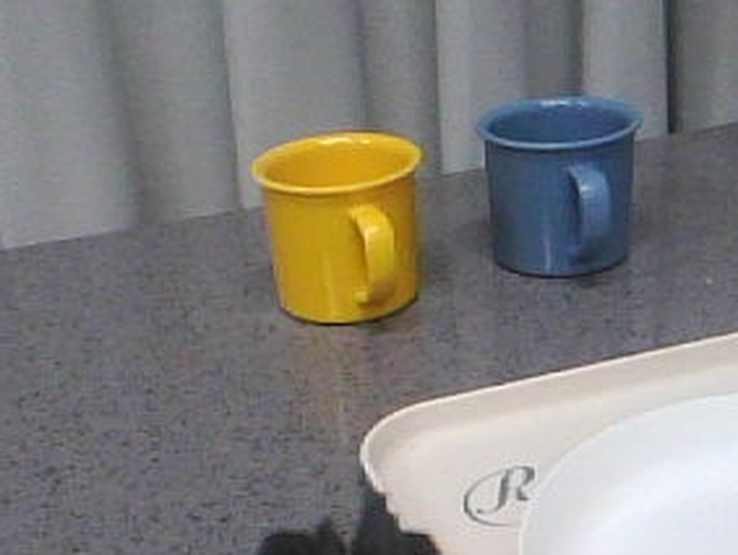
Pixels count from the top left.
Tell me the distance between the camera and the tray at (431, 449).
approximately 18 in
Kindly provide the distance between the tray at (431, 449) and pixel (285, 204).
approximately 6 in
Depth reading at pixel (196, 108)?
approximately 29 in
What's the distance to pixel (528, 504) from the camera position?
approximately 17 in
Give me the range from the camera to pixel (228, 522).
approximately 17 in
